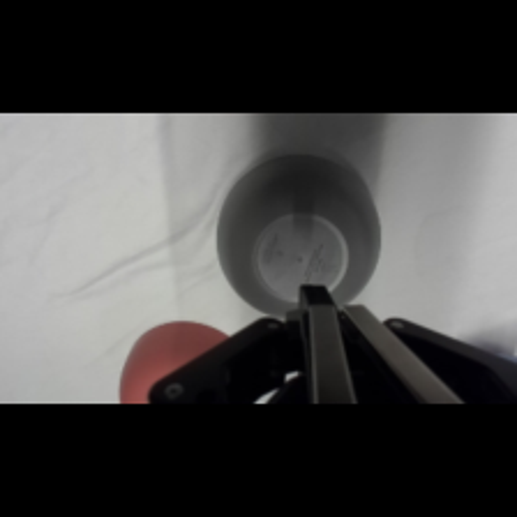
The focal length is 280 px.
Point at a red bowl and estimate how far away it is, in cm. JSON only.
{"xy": [174, 356], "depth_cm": 32.3}
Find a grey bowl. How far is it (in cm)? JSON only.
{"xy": [298, 248], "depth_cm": 24.8}
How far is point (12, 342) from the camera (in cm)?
37.9
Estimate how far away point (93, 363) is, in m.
0.384
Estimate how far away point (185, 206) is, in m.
0.305
